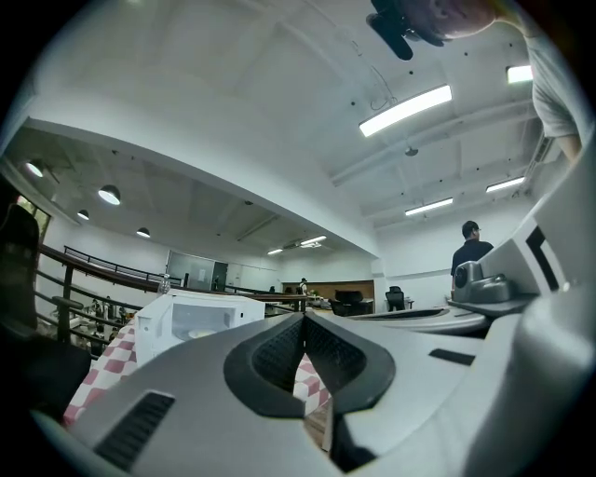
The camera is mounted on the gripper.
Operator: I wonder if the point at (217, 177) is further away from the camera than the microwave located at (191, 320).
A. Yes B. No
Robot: A
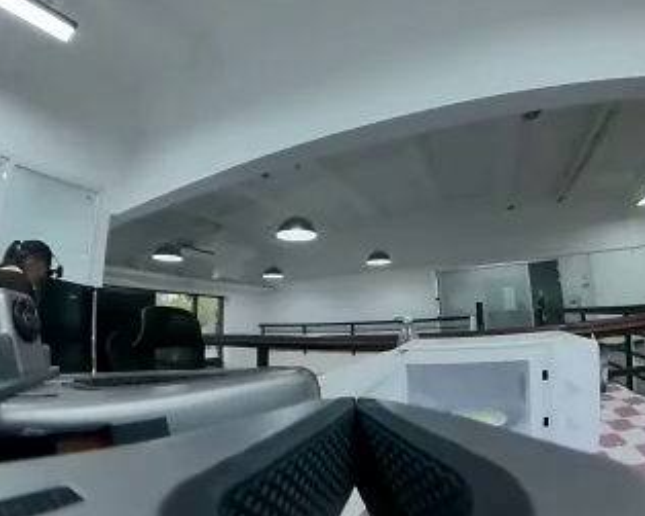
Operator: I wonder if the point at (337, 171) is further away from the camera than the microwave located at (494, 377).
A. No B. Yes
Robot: B
